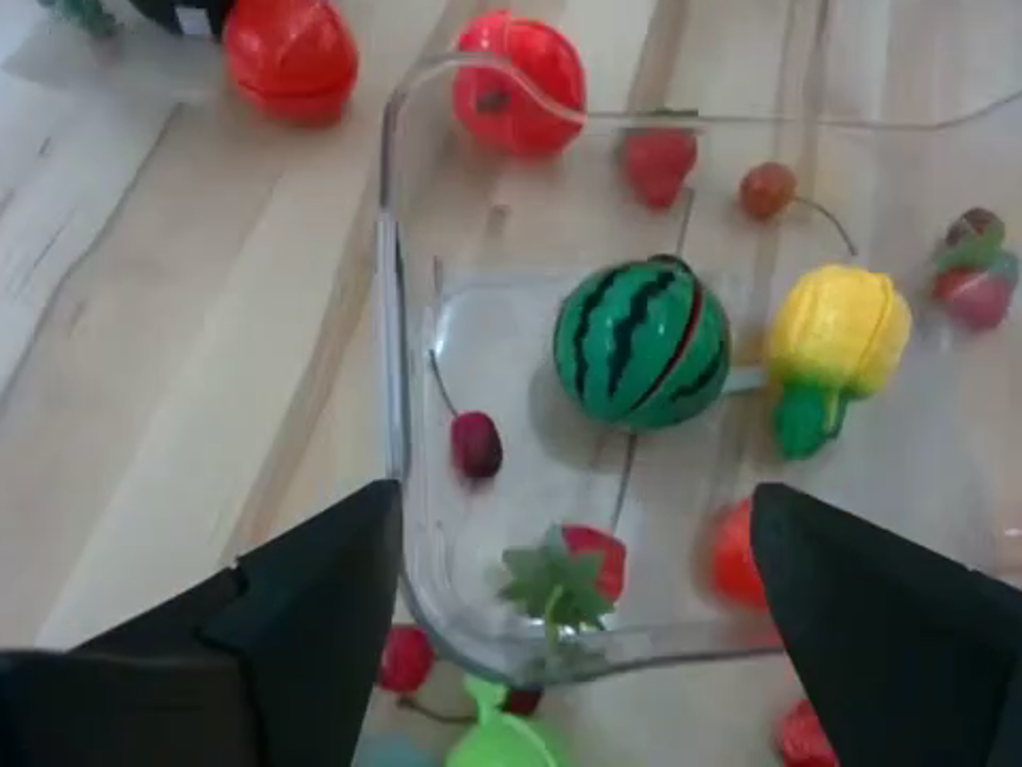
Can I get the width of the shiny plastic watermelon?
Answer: From the image, the width of the shiny plastic watermelon is estimated at 6.1 centimetres.
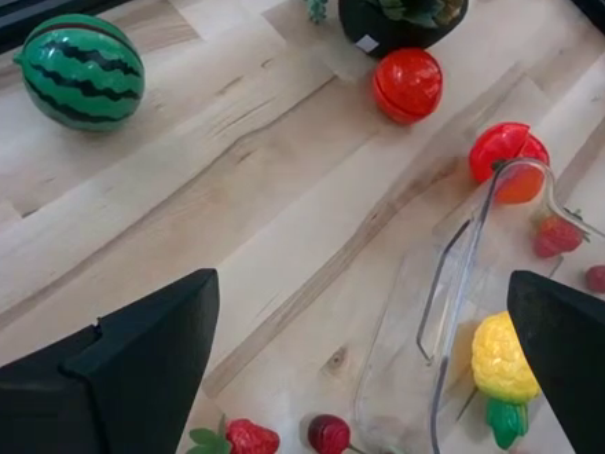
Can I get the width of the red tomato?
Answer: From the image, the width of the red tomato is estimated at 5.3 centimetres.
